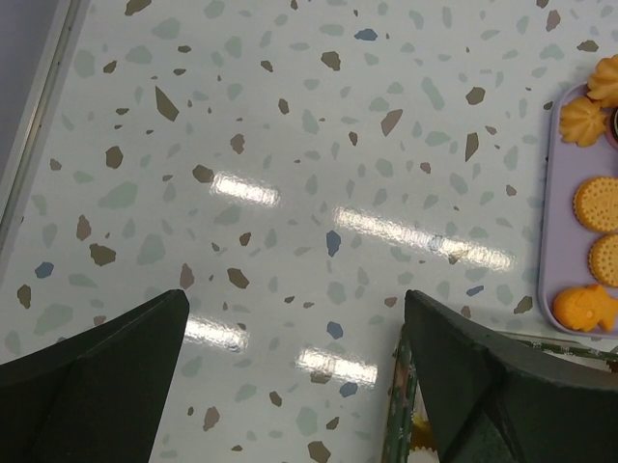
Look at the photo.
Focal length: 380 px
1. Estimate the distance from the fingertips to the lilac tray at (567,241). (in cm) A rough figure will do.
approx. 29 cm
